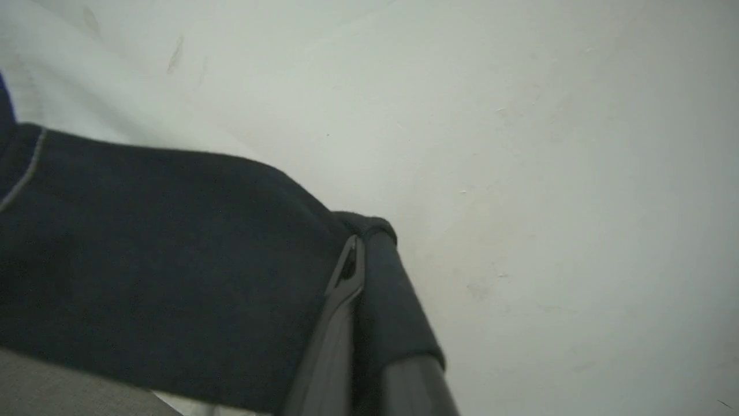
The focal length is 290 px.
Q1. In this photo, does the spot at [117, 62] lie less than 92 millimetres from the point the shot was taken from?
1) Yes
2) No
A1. 2

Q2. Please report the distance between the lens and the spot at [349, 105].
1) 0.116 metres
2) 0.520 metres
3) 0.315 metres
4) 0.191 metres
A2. 4

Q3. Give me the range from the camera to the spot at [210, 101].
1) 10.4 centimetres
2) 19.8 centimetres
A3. 2

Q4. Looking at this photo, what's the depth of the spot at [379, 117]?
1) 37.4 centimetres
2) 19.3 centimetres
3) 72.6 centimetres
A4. 2

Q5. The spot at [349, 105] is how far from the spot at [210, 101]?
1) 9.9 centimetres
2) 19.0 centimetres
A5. 1

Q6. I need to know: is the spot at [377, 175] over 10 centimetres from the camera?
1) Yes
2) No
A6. 1

